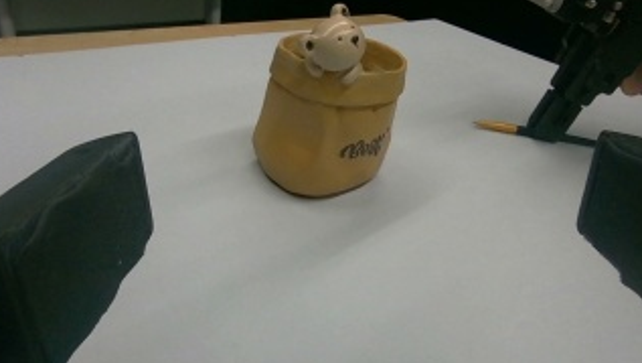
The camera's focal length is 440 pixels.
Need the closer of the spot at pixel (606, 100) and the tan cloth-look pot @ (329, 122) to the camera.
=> the tan cloth-look pot @ (329, 122)
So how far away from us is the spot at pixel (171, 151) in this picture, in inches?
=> roughly 11.1 in
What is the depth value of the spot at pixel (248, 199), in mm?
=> roughly 254 mm
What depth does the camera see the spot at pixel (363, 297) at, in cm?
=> roughly 20.7 cm
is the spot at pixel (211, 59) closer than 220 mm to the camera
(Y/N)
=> N
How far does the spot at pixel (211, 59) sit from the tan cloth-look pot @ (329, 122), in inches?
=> roughly 9.0 in
